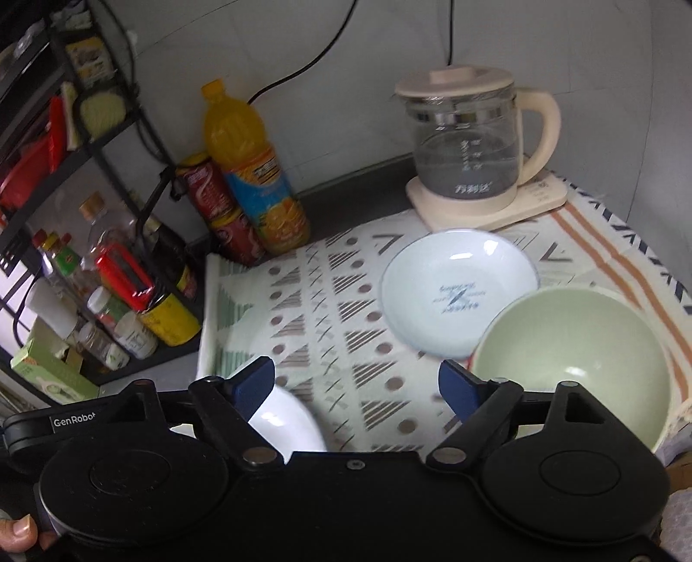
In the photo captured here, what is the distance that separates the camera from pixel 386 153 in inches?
19.74

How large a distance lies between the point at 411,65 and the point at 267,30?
220mm

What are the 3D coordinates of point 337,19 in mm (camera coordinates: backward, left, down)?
(-331, 25, -365)

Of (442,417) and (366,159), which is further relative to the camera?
(366,159)

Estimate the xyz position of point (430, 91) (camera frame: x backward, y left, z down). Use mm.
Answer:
(-292, -80, -207)

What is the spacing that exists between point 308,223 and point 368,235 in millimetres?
102

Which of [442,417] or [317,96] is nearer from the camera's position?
[442,417]

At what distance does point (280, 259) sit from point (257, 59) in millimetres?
298

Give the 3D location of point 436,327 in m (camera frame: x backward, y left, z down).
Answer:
(-0.329, -0.085, 0.045)

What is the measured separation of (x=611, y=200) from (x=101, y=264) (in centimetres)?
115.1

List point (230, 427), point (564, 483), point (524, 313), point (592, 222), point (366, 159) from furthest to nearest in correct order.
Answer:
point (366, 159), point (592, 222), point (524, 313), point (230, 427), point (564, 483)

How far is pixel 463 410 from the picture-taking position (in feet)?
0.35

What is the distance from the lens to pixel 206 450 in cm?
5.4

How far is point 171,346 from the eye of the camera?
1.300ft

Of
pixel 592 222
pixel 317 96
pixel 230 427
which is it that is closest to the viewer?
pixel 230 427

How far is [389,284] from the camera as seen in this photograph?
1.152 ft

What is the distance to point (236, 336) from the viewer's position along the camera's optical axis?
15.84 inches

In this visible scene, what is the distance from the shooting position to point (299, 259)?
461 mm

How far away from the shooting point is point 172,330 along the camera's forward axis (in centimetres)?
37.0

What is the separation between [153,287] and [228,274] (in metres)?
0.12

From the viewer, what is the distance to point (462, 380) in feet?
0.35

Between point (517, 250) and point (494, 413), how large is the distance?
298 mm

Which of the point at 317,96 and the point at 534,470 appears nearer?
the point at 534,470
